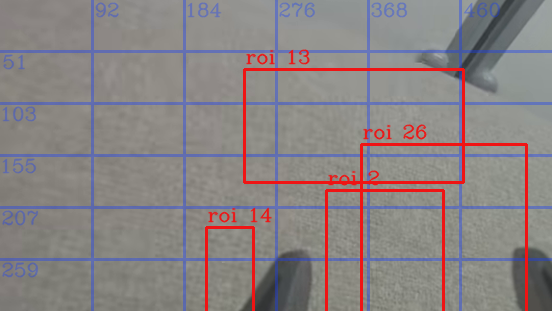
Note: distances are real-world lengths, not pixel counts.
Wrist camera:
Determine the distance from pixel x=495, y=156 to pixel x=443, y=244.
Roughly 9.9 cm.
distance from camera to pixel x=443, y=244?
Roughly 21.6 cm.
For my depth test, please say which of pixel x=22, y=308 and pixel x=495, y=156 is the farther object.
Pixel x=495, y=156.
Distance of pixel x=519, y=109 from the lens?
Roughly 36.2 cm.
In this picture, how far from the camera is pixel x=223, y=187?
Roughly 20.5 cm.
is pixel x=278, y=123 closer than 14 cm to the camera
No.
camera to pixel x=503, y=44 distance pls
Roughly 61.0 cm.
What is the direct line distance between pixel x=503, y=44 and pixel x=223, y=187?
Roughly 52.7 cm.
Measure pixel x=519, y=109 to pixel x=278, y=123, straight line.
Roughly 21.7 cm.
